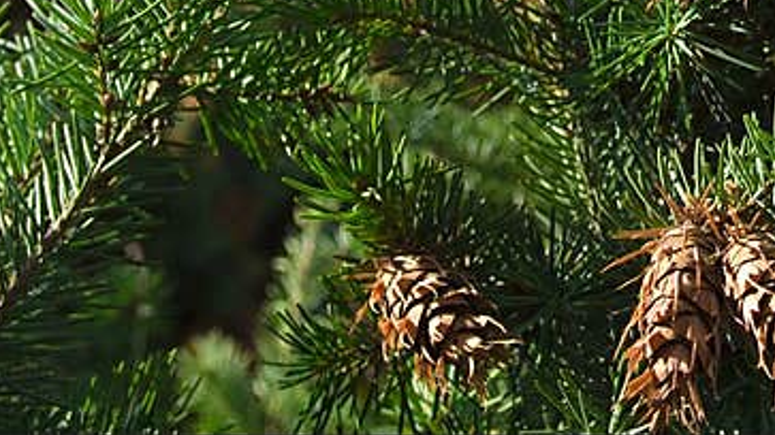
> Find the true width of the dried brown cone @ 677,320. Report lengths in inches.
That'd be about 1.0 in.
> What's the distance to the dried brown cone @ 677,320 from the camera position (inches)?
Close to 25.8 in.
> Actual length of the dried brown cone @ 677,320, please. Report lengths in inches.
Somewhere around 2.6 in.
